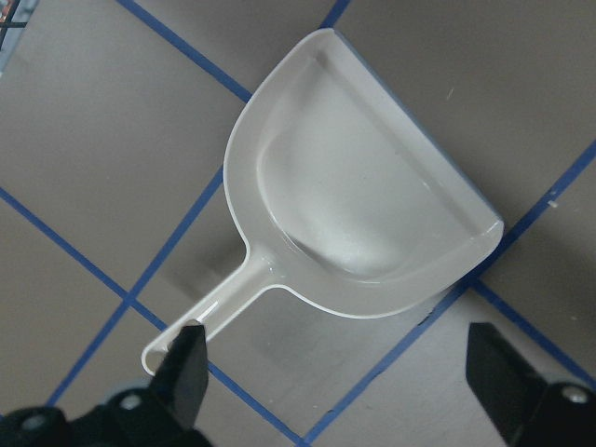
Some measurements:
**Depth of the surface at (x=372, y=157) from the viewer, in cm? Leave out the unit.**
38

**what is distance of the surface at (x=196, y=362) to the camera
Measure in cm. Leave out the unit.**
13

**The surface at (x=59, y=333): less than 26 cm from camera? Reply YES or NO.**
NO

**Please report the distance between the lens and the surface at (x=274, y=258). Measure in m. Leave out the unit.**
0.37

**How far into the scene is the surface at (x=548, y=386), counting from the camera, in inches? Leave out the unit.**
4

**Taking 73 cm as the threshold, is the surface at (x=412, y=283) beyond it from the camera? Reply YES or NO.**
NO

